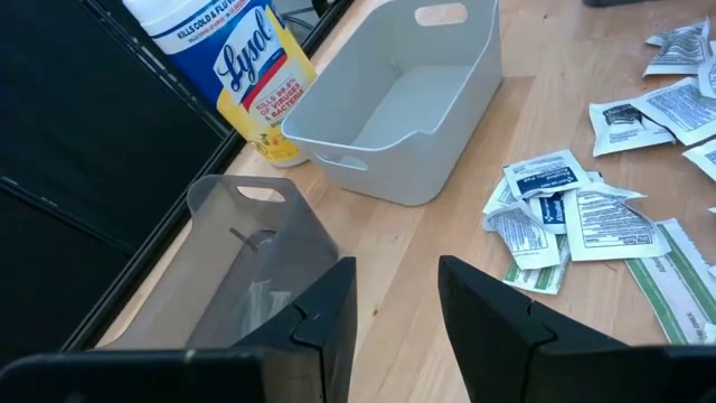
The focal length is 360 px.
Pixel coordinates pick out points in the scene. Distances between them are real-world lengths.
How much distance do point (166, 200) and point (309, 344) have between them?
2144 mm

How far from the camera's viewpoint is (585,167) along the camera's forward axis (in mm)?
261

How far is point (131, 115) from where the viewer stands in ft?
5.868

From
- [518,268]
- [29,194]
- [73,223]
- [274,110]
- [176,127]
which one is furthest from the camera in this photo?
[176,127]

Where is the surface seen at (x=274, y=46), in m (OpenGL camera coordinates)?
(-0.079, 0.145, -0.330)

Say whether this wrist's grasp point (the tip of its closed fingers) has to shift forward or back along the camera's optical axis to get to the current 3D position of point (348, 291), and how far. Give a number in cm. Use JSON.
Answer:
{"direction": "back", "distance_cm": 2.7}

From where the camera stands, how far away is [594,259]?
0.219 meters

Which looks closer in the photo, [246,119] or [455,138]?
[455,138]

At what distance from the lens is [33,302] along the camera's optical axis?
147.4cm

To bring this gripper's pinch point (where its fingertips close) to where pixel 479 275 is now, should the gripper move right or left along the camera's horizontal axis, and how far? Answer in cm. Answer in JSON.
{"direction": "right", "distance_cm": 1.9}

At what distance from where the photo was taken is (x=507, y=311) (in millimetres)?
70

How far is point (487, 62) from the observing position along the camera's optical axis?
30.7cm

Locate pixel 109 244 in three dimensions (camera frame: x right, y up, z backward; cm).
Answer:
(-119.6, -18.7, -170.5)

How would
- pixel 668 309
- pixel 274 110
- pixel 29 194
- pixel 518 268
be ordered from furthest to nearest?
1. pixel 29 194
2. pixel 274 110
3. pixel 518 268
4. pixel 668 309

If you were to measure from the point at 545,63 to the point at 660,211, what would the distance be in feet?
0.591

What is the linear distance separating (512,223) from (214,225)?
0.265m

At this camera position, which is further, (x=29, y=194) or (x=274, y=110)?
(x=29, y=194)

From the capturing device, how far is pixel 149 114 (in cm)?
186.5

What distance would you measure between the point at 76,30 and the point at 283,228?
1974 mm

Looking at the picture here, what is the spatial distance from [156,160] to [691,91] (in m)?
2.105

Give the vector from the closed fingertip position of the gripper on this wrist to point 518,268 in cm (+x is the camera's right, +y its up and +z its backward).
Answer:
(9.3, -2.2, -12.6)

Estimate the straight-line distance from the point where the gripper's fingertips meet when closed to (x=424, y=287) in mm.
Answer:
162

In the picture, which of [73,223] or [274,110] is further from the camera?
[73,223]

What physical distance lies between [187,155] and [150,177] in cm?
25.1

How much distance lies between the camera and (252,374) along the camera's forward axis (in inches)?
1.39

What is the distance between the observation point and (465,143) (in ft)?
1.039

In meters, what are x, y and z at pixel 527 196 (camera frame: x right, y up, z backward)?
(0.118, 0.006, -0.257)
